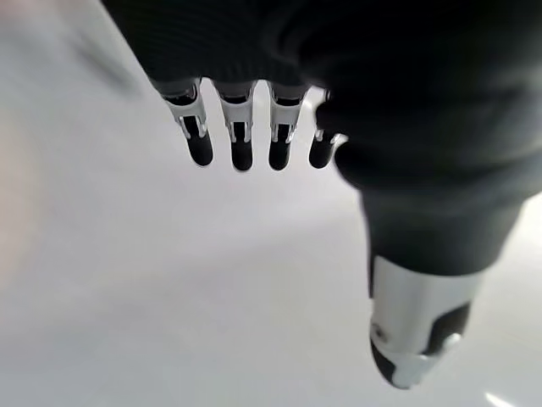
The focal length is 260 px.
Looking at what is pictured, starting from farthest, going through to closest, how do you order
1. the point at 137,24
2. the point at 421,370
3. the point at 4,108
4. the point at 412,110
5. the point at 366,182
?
the point at 4,108
the point at 421,370
the point at 366,182
the point at 412,110
the point at 137,24

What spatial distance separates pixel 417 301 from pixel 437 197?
9.0 cm

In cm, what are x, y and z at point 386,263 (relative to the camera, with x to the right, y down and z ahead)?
(8.0, 3.2, 19.4)

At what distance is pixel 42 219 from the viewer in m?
0.675

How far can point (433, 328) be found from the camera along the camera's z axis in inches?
8.10

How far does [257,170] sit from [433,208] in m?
0.623

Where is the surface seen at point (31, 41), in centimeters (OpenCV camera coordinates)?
(-52.4, -38.1, 55.2)

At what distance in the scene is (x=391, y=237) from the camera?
178 mm

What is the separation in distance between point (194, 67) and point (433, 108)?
10.8cm

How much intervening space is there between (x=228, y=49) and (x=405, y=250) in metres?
0.157

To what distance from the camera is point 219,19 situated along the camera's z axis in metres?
0.109

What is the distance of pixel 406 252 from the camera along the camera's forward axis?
0.180 m

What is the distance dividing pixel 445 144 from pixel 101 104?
765mm

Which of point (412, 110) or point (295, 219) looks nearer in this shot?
point (412, 110)

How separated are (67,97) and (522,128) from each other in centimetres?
81.4

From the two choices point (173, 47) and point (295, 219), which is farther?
point (295, 219)

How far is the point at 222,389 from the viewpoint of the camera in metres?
0.600

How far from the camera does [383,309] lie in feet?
0.723

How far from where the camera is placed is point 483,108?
0.365 ft

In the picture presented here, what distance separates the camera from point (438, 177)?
13.6 cm

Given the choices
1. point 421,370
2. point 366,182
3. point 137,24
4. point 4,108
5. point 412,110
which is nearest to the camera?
point 137,24

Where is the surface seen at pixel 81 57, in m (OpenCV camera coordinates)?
(-0.443, -0.368, 0.595)

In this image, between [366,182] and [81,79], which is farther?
[81,79]
